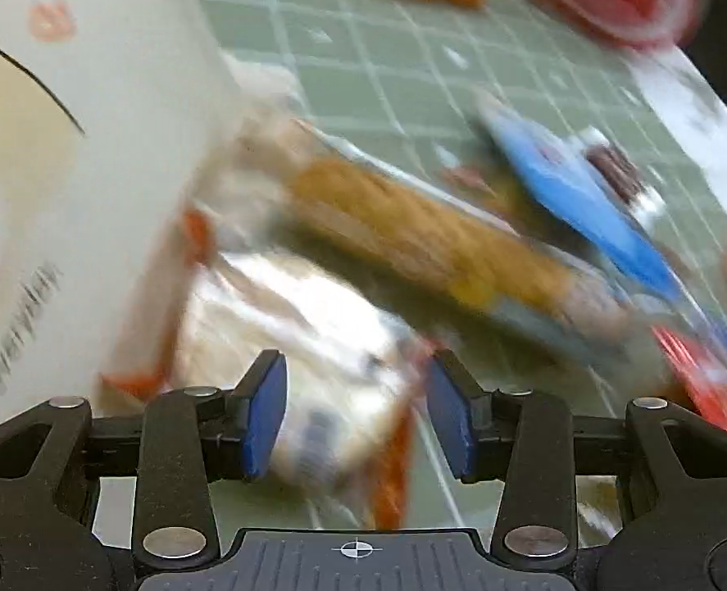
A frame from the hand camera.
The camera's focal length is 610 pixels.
the spot at pixel (372, 256) camera distance - 22.9 cm
depth to the spot at pixel (511, 288) - 22.7 cm
the spot at pixel (535, 286) to the spot at pixel (511, 288) dist - 1.0 cm
z offset the spot at pixel (275, 73) from the spot at pixel (156, 463) - 19.2 cm
depth at the spot at pixel (524, 108) - 37.6 cm
farther object (the spot at pixel (351, 547) | the spot at pixel (535, 286)) - The spot at pixel (535, 286)
